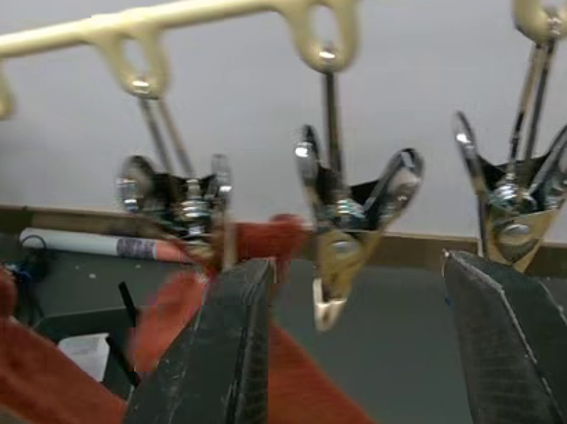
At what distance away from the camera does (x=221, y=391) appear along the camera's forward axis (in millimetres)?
66

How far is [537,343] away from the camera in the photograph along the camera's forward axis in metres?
0.07

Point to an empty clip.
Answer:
[345, 225]

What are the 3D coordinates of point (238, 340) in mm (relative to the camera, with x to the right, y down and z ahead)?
(-6, 18, 74)

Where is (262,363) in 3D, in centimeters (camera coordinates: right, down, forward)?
(-0.3, 2.3, 8.0)

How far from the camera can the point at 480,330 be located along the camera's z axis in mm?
82

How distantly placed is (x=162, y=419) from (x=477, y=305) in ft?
0.16

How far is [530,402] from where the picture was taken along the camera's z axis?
0.214ft

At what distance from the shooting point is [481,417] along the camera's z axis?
0.262ft

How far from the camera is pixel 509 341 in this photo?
7.2 cm

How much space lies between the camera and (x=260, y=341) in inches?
3.19

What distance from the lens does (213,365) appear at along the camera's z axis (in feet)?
0.23
